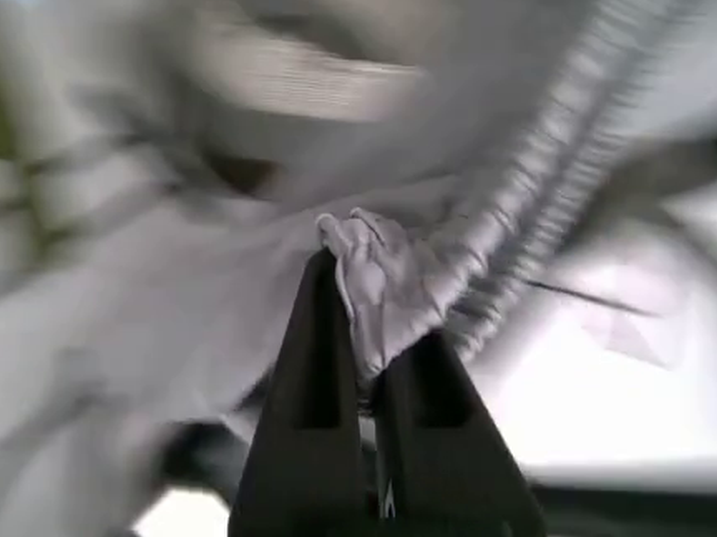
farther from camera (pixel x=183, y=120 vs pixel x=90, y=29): pixel x=90, y=29
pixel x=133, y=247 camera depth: 104cm
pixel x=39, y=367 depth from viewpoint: 89cm
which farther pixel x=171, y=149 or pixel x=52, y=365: pixel x=171, y=149
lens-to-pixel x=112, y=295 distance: 99cm
